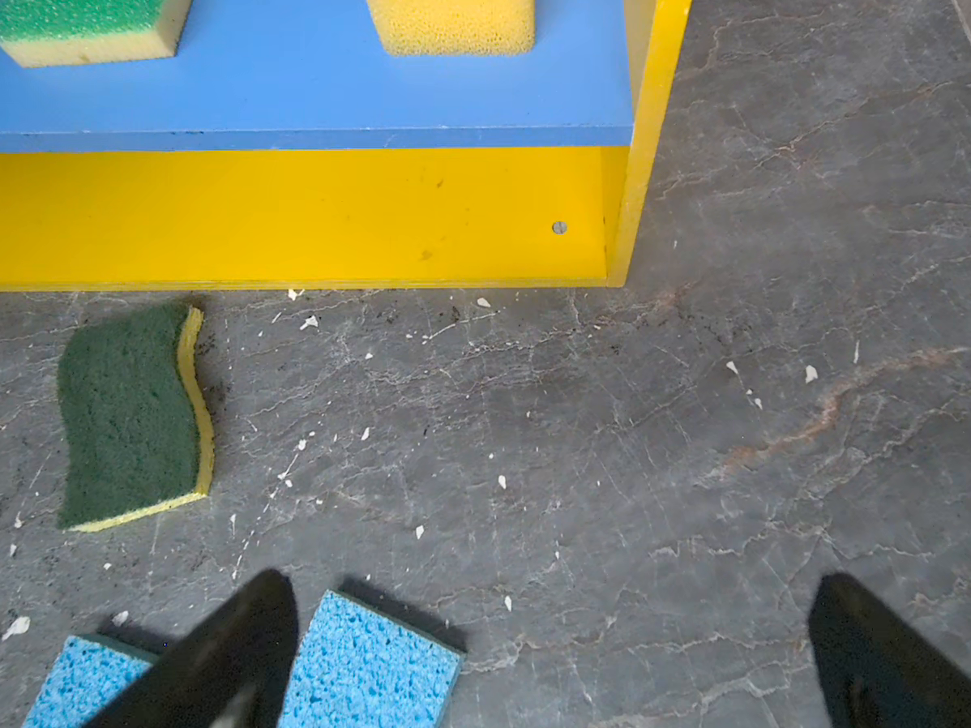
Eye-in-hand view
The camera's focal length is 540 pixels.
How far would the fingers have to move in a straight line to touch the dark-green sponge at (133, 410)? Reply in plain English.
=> Straight-line range from the fingertips to the dark-green sponge at (133, 410): 31.6 centimetres.
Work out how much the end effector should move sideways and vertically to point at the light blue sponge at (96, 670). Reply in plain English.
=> The horizontal and vertical correction to target the light blue sponge at (96, 670) is 22.2 centimetres left and 18.0 centimetres down.
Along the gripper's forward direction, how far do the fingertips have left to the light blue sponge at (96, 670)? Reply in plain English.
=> The light blue sponge at (96, 670) lies ahead of the gripper tips, along the gripper axis, by 9.0 centimetres.
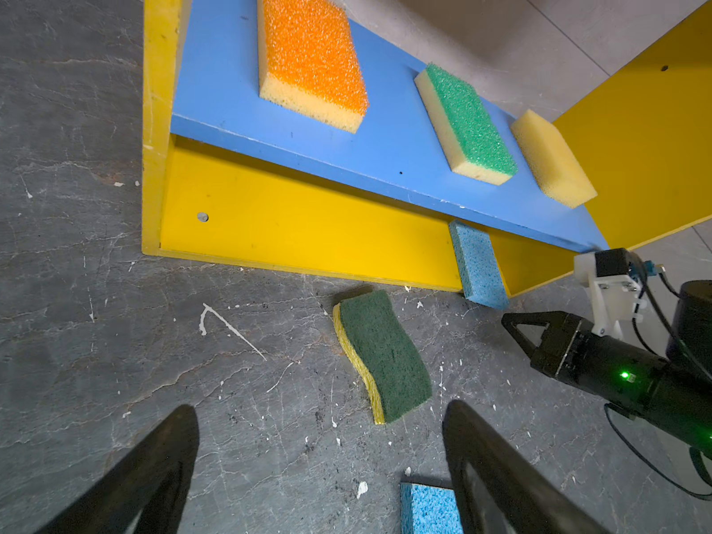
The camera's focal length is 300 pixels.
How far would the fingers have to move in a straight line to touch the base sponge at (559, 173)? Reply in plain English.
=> Straight-line range from the fingertips to the base sponge at (559, 173): 37.3 centimetres.
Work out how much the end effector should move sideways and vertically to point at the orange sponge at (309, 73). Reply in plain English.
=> The horizontal and vertical correction to target the orange sponge at (309, 73) is 0.8 centimetres left and 9.9 centimetres up.
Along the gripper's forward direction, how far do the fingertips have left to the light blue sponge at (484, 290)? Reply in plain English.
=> The light blue sponge at (484, 290) lies ahead of the gripper tips, along the gripper axis, by 28.3 centimetres.
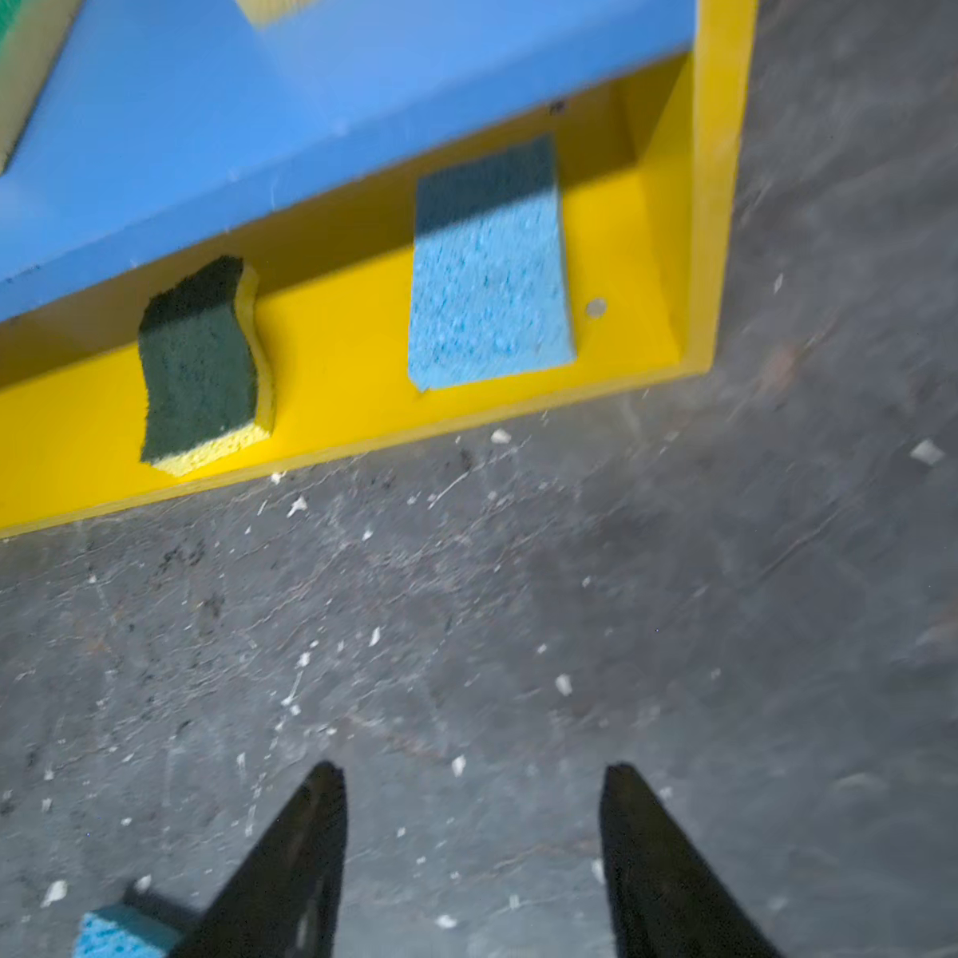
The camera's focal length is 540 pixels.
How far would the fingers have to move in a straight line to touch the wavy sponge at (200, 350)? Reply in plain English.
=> Straight-line range from the fingertips to the wavy sponge at (200, 350): 26.8 centimetres.
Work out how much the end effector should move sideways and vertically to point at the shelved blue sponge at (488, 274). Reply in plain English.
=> The horizontal and vertical correction to target the shelved blue sponge at (488, 274) is 0.2 centimetres right and 5.6 centimetres up.
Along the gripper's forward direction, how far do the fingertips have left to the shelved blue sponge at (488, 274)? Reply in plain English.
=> The shelved blue sponge at (488, 274) lies ahead of the gripper tips, along the gripper axis, by 20.5 centimetres.
